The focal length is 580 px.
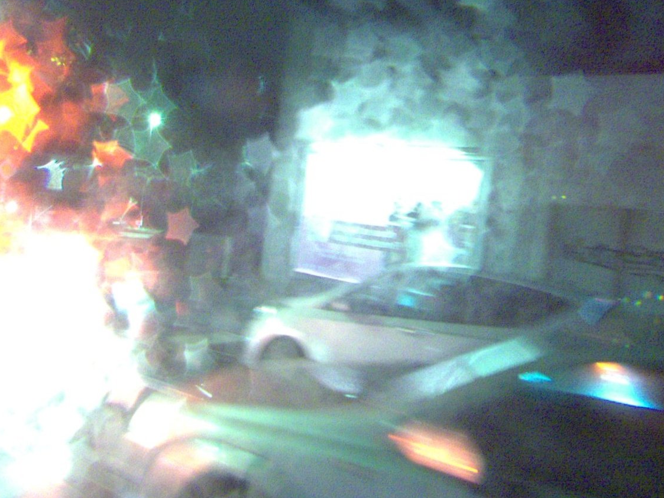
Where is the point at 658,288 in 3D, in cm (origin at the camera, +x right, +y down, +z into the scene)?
(516, 61, 992)

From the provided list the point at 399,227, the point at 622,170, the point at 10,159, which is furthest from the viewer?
the point at 10,159

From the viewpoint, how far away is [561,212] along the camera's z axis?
34.5ft

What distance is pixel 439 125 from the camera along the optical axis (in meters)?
11.5

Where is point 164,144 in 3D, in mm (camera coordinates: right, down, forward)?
(-8787, -5262, 29819)

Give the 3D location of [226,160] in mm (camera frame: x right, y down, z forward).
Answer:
(-5898, -4739, 31915)

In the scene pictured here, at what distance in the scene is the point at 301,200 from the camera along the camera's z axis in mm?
12488

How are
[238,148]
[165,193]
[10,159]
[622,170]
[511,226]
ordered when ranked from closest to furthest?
[622,170]
[511,226]
[10,159]
[238,148]
[165,193]

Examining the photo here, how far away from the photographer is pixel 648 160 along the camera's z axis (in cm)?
1004

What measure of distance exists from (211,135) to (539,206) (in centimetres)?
2319

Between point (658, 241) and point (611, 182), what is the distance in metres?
1.14

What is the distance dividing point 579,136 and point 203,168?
77.1 feet

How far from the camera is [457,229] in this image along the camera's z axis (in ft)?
36.6

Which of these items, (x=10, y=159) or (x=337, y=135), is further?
(x=10, y=159)

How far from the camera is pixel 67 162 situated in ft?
195

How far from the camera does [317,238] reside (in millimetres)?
12326

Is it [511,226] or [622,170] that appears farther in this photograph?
[511,226]

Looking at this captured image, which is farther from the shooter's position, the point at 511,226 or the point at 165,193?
the point at 165,193

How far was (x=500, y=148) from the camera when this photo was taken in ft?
36.0

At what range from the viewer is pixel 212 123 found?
3112 cm

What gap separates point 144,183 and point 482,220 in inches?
2649

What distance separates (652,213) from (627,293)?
1.30 metres

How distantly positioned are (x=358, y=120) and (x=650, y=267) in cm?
581
